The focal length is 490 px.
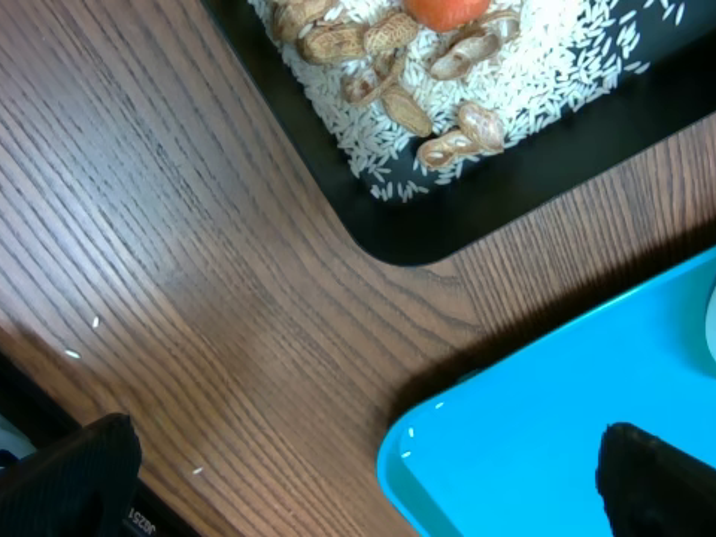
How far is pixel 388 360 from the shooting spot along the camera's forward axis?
0.785ft

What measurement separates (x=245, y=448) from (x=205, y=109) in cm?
17.3

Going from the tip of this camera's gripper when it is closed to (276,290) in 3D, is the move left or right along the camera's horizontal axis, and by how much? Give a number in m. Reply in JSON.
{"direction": "left", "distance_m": 0.038}

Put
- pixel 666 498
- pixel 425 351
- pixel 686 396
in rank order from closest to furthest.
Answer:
pixel 666 498 < pixel 425 351 < pixel 686 396

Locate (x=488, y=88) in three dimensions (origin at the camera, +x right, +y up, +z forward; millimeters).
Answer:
(48, 66, 176)

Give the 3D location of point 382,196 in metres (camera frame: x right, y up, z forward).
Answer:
(0.010, 0.029, 0.195)

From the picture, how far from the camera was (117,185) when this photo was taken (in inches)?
7.53

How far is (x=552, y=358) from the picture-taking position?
243mm

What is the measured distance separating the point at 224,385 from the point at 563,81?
0.200 meters

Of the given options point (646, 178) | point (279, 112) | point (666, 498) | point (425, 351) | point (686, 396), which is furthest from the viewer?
point (686, 396)

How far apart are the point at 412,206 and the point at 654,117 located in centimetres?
9.1

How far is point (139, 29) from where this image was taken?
0.551ft

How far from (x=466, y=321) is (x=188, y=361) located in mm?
134

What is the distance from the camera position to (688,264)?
0.211 m

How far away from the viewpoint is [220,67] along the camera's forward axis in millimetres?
175

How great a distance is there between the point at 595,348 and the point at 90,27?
257mm

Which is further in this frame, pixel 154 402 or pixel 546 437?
pixel 546 437

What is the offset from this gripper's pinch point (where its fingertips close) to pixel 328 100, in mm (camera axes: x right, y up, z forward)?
(-12, 95, 80)

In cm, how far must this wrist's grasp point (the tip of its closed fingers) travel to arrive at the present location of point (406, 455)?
18.5

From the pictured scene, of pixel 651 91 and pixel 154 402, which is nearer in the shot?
pixel 651 91

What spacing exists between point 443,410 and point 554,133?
0.484 ft

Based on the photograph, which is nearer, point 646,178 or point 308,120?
point 308,120

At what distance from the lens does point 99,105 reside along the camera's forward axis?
178mm

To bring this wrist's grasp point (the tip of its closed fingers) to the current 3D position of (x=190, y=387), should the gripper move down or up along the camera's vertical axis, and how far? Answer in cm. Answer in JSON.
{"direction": "down", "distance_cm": 2.4}

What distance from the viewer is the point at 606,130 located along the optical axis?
0.566ft

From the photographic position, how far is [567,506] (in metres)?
0.297

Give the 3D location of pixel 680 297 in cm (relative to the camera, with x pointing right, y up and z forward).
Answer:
(16.0, -1.4, 23.3)
